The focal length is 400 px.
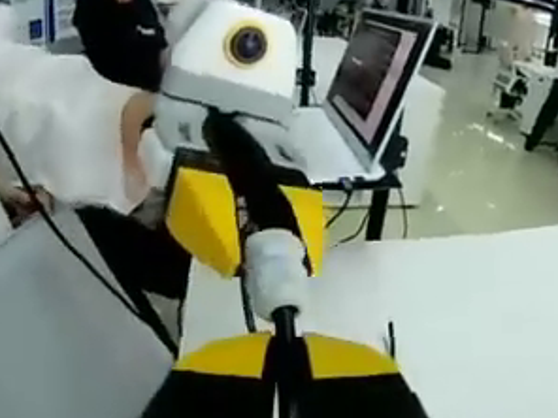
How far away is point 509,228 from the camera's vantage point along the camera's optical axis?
2.123 m

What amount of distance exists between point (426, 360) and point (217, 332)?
0.890 ft

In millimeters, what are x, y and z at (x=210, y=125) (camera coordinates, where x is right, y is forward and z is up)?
(-39, 217, 46)

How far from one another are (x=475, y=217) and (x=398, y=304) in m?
1.983

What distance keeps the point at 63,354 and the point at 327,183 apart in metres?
0.419

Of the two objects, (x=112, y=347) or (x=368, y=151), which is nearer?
(x=112, y=347)

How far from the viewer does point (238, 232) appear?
0.479ft

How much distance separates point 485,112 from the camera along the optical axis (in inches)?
168.88

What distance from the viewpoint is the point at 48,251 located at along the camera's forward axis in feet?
0.994

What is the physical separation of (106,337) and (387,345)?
0.341 meters

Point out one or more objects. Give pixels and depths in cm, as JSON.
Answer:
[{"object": "gland", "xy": [276, 272], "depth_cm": 13.3}, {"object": "laptop", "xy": [377, 81], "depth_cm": 62.0}]

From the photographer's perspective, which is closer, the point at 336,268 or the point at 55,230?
the point at 55,230

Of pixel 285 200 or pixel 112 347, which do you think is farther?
pixel 112 347

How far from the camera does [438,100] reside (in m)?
1.910

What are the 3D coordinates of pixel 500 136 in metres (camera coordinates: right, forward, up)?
(2.286, 3.594, 0.694)

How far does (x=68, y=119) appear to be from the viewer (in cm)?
27.1

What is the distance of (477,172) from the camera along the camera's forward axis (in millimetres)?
2818

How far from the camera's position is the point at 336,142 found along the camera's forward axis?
697 millimetres
